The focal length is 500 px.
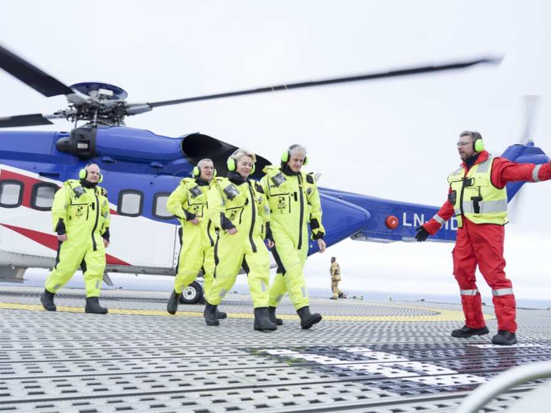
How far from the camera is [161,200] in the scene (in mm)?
8413

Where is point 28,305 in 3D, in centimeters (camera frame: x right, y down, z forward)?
(-306, 123, 615)

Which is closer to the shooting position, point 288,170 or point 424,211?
point 288,170

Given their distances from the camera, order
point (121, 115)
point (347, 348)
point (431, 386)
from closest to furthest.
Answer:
point (431, 386)
point (347, 348)
point (121, 115)

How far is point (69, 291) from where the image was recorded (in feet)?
34.0

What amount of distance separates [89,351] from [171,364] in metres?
0.63

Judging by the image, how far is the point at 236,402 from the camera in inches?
73.4

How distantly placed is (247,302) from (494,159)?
6.22 metres

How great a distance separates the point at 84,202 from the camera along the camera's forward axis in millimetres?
5750

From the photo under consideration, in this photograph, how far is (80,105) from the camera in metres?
7.77

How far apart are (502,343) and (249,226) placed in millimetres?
2402

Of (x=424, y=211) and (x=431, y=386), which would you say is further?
(x=424, y=211)

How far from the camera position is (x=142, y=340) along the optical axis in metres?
3.35

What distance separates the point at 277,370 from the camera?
247cm

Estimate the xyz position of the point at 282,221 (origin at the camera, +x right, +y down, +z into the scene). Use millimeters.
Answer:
(63, 148, 4848)

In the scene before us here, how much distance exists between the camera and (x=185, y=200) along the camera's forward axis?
623cm

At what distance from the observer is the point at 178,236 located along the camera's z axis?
8415 millimetres

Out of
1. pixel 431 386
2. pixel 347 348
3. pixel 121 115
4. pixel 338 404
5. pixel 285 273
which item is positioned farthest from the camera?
pixel 121 115

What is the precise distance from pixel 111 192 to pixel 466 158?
586 centimetres

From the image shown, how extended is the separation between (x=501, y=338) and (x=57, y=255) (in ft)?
15.2

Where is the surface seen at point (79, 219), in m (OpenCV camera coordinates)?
(-2.25, 0.15, 5.70)

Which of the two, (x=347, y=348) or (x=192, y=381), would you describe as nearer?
(x=192, y=381)

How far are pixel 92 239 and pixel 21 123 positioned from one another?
2.63 metres
